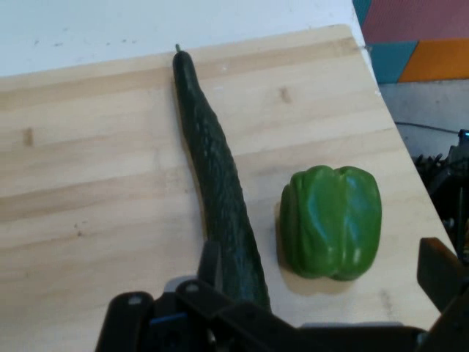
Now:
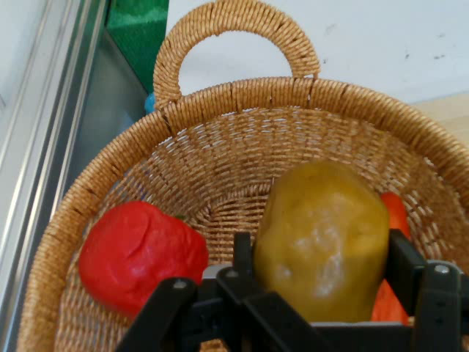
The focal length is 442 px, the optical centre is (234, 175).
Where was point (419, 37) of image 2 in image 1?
[49, 28]
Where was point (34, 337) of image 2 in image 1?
out of view
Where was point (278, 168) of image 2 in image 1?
out of view
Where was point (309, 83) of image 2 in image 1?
out of view
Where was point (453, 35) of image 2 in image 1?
[73, 29]
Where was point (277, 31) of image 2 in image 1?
out of view
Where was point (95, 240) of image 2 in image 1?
out of view
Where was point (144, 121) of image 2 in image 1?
out of view
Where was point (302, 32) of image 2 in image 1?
out of view
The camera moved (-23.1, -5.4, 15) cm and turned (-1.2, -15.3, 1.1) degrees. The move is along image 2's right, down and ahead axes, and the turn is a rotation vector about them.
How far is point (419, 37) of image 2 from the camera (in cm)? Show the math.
Match in image 1: (49, 28)
Lens distortion: small
Corrected for the turn = (49, 28) rotated by (1.2, 15.3, -1.1) degrees = (173, 31)
Disparity in x = 173 - 419 = -246 px
Pixels from centre = 173 - 234 = -61 px
Depth = (focal length * move right - pixels from centre * move ahead) / disparity = (442 * (-23.1) - (-61) * 15) / (-246) = (-10210.2 - (-915)) / (-246) = -9295.2 / (-246) = 37.8 cm
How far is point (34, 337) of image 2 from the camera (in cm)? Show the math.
Match in image 1: out of view, so can't triangulate
Depth by eye ~ 24.6 cm
